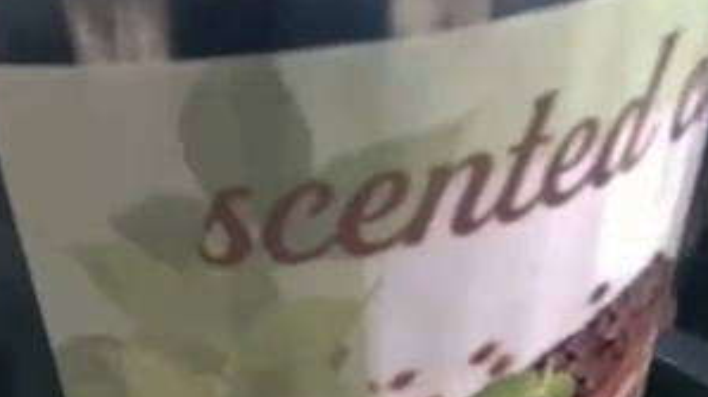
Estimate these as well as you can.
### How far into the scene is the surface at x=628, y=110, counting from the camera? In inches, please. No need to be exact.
The camera is separated from the surface at x=628, y=110 by 2 in.

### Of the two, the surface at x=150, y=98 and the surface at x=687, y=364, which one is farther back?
In terms of distance to the camera, between the surface at x=150, y=98 and the surface at x=687, y=364 the larger belongs to the surface at x=687, y=364.

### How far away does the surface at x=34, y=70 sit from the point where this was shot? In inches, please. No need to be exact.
Looking through the camera, the surface at x=34, y=70 is about 2 in away.

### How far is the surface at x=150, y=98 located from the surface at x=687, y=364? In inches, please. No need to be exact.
A string stretched from the surface at x=150, y=98 to the surface at x=687, y=364 would measure 3 in.

